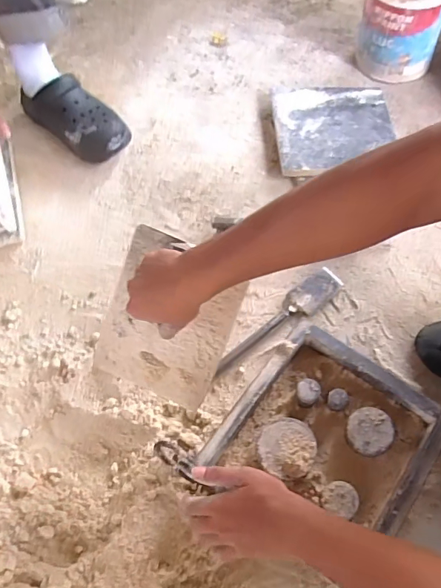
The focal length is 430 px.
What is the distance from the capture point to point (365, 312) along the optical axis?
72.1 centimetres

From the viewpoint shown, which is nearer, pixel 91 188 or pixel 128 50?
pixel 91 188

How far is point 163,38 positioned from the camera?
1.080m

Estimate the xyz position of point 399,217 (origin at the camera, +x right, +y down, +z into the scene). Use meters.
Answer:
(0.144, -0.058, 0.331)

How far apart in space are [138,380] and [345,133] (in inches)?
25.39

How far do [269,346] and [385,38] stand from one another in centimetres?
71.6

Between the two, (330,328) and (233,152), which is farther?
(233,152)

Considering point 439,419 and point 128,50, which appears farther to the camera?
point 128,50

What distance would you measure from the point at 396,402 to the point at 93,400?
439mm

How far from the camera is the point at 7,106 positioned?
983mm

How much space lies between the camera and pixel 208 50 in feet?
3.496

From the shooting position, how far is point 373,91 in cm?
95.0

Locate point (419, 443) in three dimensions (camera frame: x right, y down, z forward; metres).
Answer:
(0.258, 0.193, 0.511)

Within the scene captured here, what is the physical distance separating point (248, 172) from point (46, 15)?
39.5 centimetres

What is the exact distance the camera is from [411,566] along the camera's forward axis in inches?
11.42

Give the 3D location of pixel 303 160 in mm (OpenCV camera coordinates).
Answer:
(169, -252, 843)

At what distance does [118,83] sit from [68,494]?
2.663 feet

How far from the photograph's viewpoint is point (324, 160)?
2.746 feet

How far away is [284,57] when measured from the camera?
1.056 meters

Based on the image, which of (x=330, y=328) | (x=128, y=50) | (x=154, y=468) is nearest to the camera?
(x=154, y=468)

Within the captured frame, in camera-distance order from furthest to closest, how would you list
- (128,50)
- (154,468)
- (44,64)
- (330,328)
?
(128,50) → (44,64) → (330,328) → (154,468)

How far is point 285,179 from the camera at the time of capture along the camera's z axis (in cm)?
85.3

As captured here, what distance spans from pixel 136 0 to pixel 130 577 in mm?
1232
